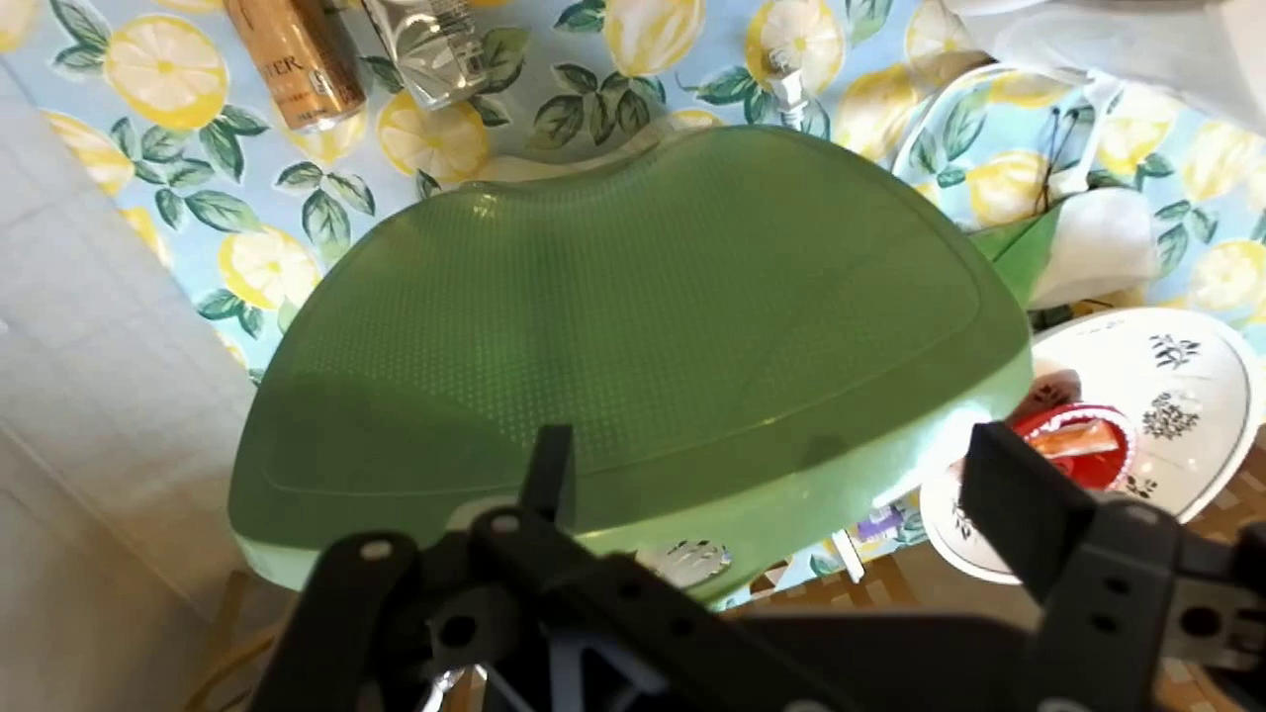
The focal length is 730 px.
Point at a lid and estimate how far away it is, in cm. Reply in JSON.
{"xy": [633, 317], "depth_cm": 24.3}
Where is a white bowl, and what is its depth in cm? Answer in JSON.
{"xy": [1202, 397], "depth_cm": 71.8}
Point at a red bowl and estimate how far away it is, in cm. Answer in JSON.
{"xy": [1098, 473], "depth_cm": 72.6}
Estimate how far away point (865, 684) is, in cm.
8.4
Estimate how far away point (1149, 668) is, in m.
0.08
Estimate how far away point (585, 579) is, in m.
0.09
